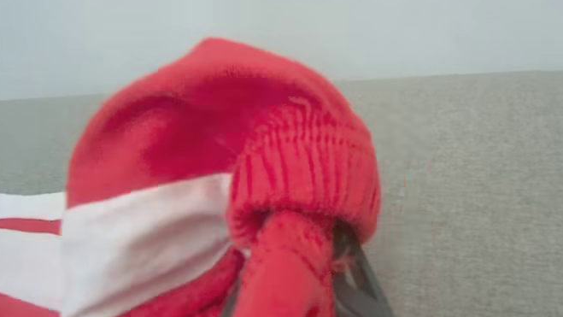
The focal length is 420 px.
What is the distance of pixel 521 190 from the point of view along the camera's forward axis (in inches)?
6.62

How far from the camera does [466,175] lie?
18.3 centimetres

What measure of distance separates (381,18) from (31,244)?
1.180ft

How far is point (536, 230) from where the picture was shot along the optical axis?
149mm

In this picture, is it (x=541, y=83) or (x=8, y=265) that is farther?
(x=541, y=83)

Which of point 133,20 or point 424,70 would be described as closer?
point 424,70

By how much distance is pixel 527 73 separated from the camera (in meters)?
0.263

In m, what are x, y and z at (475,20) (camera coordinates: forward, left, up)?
(0.393, -0.185, 0.132)

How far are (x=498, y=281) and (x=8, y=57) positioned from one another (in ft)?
2.256

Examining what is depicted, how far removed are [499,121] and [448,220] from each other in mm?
84

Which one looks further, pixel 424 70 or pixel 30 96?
pixel 30 96

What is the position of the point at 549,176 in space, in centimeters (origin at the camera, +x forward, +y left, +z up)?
(17.1, -11.6, -0.7)

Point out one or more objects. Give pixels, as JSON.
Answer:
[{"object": "red ribbed fabric", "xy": [288, 314]}]

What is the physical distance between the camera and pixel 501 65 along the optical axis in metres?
0.407

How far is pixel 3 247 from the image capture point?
0.193 m

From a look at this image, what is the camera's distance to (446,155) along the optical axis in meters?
0.199

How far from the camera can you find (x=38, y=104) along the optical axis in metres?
0.394

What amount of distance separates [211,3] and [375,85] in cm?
25.9
